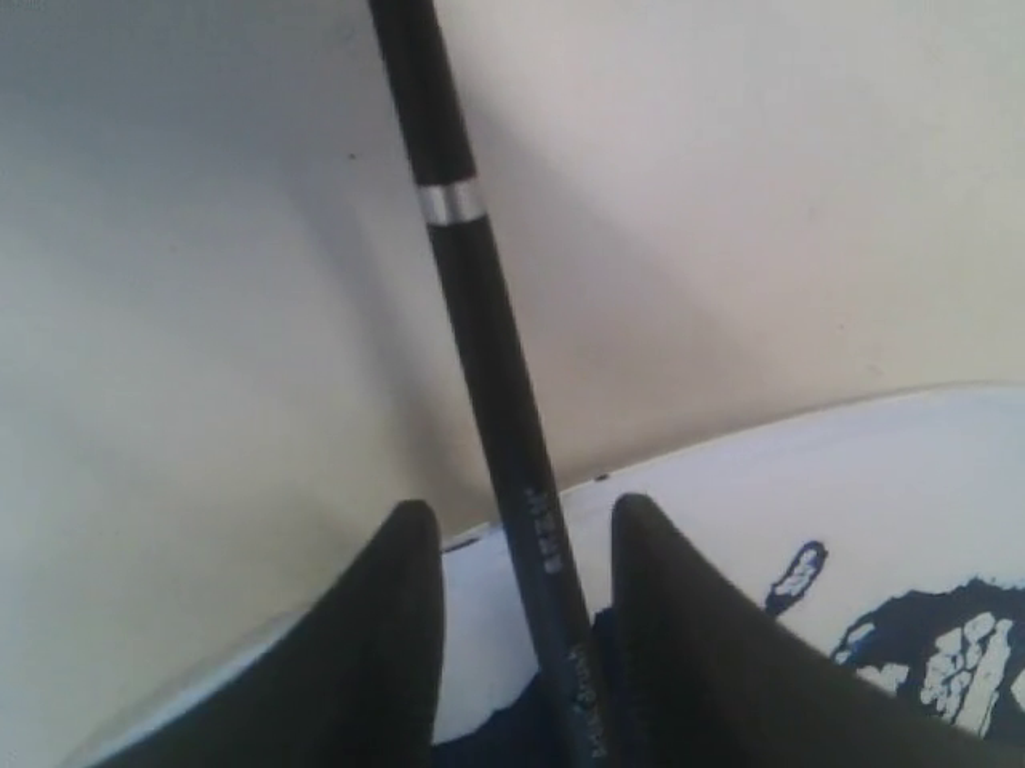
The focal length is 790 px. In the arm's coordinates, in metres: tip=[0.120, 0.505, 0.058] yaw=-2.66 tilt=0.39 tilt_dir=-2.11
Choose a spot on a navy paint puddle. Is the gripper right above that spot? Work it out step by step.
Navy paint puddle: pixel (945, 640)
Going straight down, the gripper lands at: (454, 492)
Error right in the picture ≈ 0.124 m
Error up in the picture ≈ -0.047 m
Picture right, in the arm's axes = (cos(yaw), sin(yaw)) = (cos(-2.66), sin(-2.66)) = (-0.886, -0.463)
Picture up, in the arm's axes = (-sin(yaw), cos(yaw)) = (0.463, -0.886)
Move = error right · picture right + error up · picture up = 0.124 · (-0.886, -0.463) + (-0.047) · (0.463, -0.886) = (-0.132, -0.016) m
Target = tip + move = (0.120, 0.505) + (-0.132, -0.016) = (-0.012, 0.489) m
Distance to move = √((-0.132)² + (-0.016)²) = 0.133 m
Lined up (within 0.02 m)? 0.133 ≥ 0.02, so no
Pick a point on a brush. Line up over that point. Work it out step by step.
Brush: pixel (481, 304)
Going straight down, the gripper lands at: (454, 492)
Error right in the picture ≈ -0.003 m
Error up in the picture ≈ 0.039 m
Picture right, in the arm's axes = (cos(yaw), sin(yaw)) = (cos(-2.66), sin(-2.66)) = (-0.886, -0.463)
Picture up, in the arm's axes = (-sin(yaw), cos(yaw)) = (0.463, -0.886)
Move = error right · picture right + error up · picture up = -0.003 · (-0.886, -0.463) + 0.039 · (0.463, -0.886) = (0.021, -0.033) m
Target = tip + move = (0.120, 0.505) + (0.021, -0.033) = (0.141, 0.472) m
Distance to move = √(0.021² + (-0.033)²) = 0.039 m
Lined up already (within 0.02 m)? 0.039 ≥ 0.02, so no
